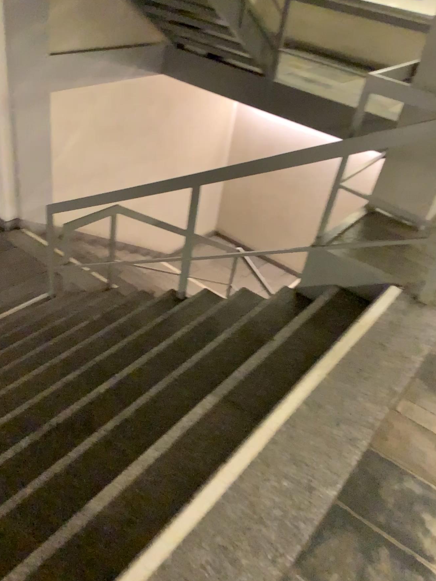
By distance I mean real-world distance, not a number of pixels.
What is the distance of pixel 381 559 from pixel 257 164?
205cm

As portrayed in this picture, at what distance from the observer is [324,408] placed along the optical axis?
196 cm

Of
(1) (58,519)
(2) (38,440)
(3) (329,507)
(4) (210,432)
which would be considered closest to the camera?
(3) (329,507)

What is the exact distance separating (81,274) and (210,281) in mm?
1511

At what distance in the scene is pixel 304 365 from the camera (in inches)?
90.3

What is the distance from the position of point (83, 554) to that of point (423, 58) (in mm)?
2939

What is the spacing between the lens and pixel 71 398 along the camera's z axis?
8.40ft

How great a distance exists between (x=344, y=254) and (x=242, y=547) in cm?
189

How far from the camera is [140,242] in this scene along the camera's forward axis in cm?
497

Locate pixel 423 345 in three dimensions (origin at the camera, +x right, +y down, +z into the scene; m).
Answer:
(0.90, 0.24, 2.31)

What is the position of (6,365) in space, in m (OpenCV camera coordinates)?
(-1.31, 0.47, 3.24)

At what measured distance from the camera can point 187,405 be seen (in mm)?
2242

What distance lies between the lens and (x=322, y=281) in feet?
9.50

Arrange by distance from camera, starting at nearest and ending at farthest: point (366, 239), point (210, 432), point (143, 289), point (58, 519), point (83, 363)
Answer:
point (58, 519)
point (210, 432)
point (83, 363)
point (366, 239)
point (143, 289)

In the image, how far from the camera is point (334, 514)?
1.59 m

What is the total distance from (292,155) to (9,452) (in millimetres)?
2016

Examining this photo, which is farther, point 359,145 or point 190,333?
point 190,333

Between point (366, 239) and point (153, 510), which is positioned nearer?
point (153, 510)

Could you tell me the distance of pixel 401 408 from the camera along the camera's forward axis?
2.01 metres

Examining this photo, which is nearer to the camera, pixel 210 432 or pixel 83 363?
pixel 210 432

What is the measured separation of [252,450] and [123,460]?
1.69 ft

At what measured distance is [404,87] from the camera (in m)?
2.51

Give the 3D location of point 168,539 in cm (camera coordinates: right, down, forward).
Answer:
(-14, 68, 144)
